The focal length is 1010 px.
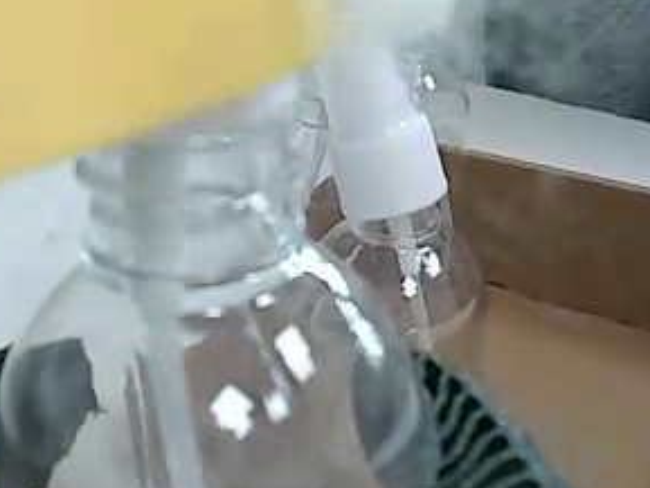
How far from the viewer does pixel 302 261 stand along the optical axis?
10.6cm

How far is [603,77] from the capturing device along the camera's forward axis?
562mm

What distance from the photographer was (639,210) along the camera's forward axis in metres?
0.38

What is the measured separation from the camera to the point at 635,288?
396mm

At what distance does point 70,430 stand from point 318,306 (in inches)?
1.10

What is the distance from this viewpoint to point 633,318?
402 millimetres

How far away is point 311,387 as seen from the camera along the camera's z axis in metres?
0.10

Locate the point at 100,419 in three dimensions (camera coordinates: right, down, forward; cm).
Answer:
(-2.2, 1.7, 10.0)

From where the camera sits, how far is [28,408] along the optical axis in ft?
0.34

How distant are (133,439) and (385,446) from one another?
0.03m

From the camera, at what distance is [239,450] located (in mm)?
101

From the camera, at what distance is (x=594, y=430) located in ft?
1.19

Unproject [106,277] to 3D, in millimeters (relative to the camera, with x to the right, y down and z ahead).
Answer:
(-22, 3, 99)

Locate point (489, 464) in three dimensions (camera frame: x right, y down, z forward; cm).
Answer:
(1.7, 2.3, 10.8)
